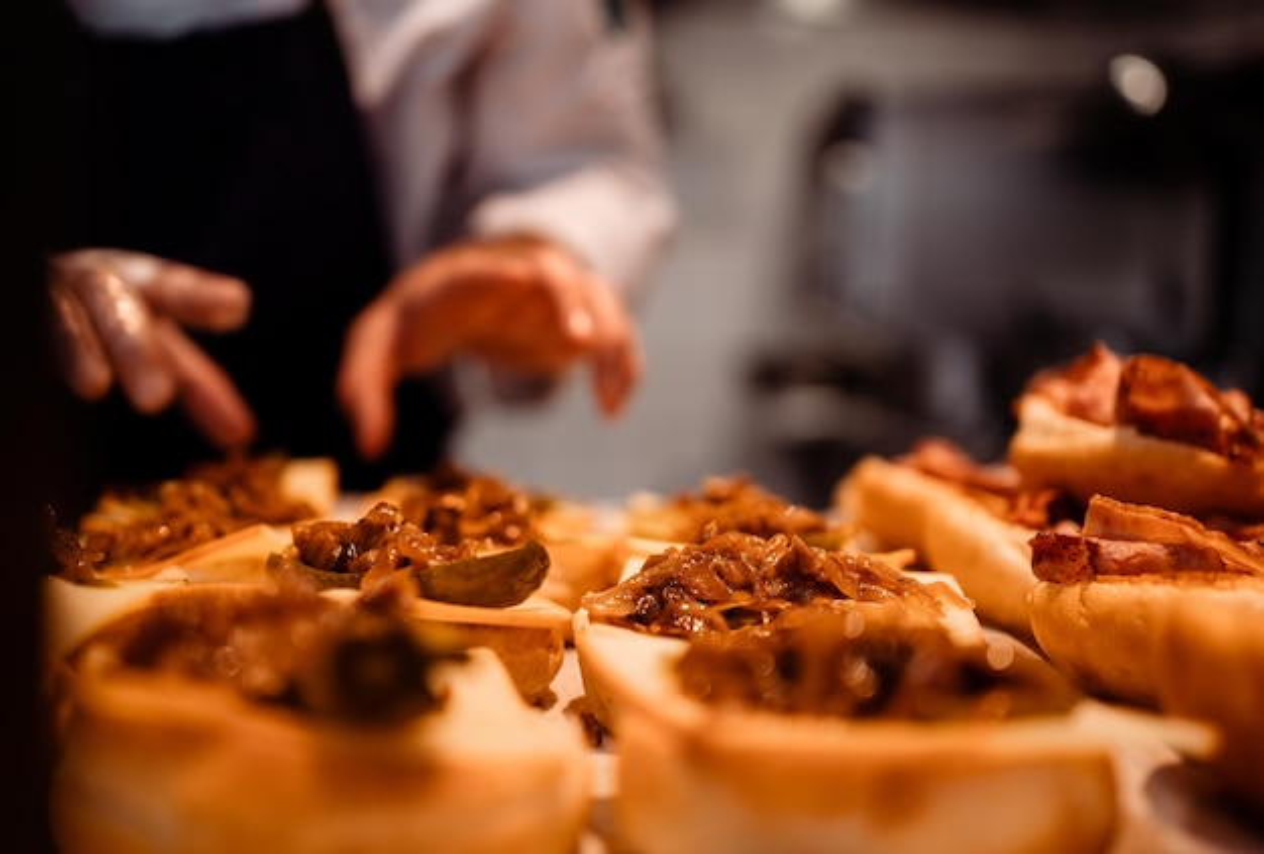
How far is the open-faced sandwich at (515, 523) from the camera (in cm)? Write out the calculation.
Opposite edges: (375, 497), (620, 567)
Actual span ≈ 7.5 cm
Span in pixels = √((620 − 375)² + (567 − 497)²) = 255 px
Focal length ≈ 2130 px
Depth = focal length × actual span / span in pixels = 2130 × 7.5 / 255 = 62.6 cm
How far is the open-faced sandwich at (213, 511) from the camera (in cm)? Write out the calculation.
Opposite edges: (54, 552), (338, 474)
Actual span ≈ 8.8 cm
Span in pixels = √((338 − 54)² + (552 − 474)²) = 295 px
Depth = focal length × actual span / span in pixels = 2130 × 8.8 / 295 = 63.5 cm
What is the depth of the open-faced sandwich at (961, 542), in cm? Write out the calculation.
Opposite edges: (841, 480), (1033, 586)
Actual span ≈ 6.9 cm
Span in pixels = √((1033 − 841)² + (586 − 480)²) = 219 px
Depth = focal length × actual span / span in pixels = 2130 × 6.9 / 219 = 67.1 cm
